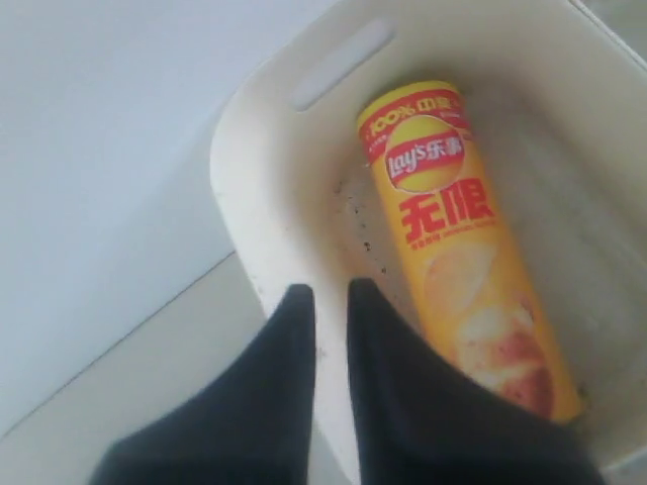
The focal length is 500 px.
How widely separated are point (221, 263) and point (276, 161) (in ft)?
0.578

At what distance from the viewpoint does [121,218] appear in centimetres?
33.6

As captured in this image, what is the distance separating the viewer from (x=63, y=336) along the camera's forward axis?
43.2 centimetres

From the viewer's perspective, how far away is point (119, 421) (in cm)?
46.3

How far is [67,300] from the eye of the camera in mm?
386

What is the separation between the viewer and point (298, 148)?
330 millimetres

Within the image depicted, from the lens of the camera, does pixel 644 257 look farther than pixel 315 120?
No

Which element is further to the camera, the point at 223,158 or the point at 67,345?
the point at 67,345

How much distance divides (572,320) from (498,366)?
75mm

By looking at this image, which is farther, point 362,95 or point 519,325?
point 362,95

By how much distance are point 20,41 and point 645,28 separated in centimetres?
35.4

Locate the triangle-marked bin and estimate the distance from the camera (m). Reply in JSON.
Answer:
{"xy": [253, 192], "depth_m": 0.284}

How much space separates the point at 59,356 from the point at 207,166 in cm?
25.9

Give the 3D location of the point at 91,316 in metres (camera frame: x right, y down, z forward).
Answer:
(-0.195, 0.082, 0.425)

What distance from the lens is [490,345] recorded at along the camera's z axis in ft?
0.804

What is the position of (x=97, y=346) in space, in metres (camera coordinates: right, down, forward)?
(-0.213, 0.120, 0.477)

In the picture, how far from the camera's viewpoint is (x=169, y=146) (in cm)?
29.8

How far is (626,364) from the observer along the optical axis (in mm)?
271

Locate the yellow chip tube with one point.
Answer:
(455, 243)
